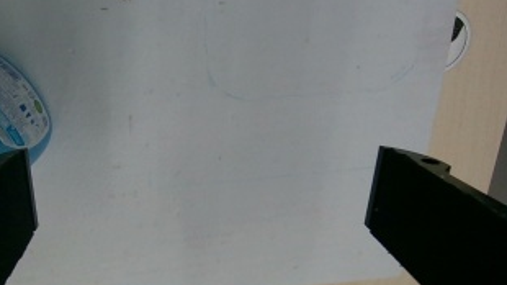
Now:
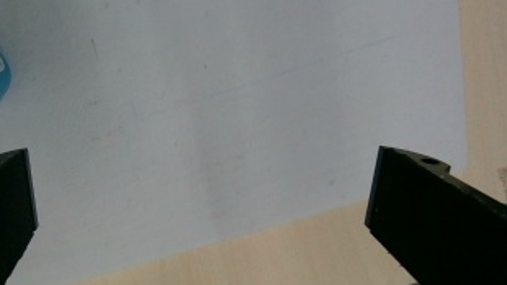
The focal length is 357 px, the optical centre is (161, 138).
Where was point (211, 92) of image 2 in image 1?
[219, 179]
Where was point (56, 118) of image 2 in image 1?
[80, 172]
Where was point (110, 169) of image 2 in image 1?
[116, 223]
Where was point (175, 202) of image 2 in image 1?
[165, 259]
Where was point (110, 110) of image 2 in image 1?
[130, 175]
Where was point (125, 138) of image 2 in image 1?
[136, 200]
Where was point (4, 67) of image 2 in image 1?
[49, 127]
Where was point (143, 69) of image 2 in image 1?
[167, 149]
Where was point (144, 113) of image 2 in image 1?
[158, 184]
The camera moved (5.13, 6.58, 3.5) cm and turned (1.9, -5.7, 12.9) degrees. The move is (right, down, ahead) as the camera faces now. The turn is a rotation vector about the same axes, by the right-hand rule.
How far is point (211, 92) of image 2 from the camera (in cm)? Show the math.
Same point in image 1: (219, 179)
Lens distortion: small
Corrected for the turn = (219, 179) rotated by (-1.9, 5.7, -12.9) degrees = (266, 174)
Shift in y = 174 − 92 = 82 px
Pixels from centre = 174 − 138 = 36 px
Depth = (focal length × move down − pixels from centre × move ahead) ÷ shift = (357 × 6.58 − 36 × 3.5) ÷ 82 = (2349.06 − 126) ÷ 82 = 2223.06 ÷ 82 = 27.1 cm
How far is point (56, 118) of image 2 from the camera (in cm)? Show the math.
Same point in image 1: (80, 172)
Lens distortion: small
Corrected for the turn = (80, 172) rotated by (-1.9, 5.7, -12.9) degrees = (127, 196)
Shift in y = 196 − 118 = 78 px
Pixels from centre = 196 − 138 = 58 px
Depth = (focal length × move down − pixels from centre × move ahead) ÷ shift = (357 × 6.58 − 58 × 3.5) ÷ 78 = (2349.06 − 203) ÷ 78 = 2146.06 ÷ 78 = 27.5 cm
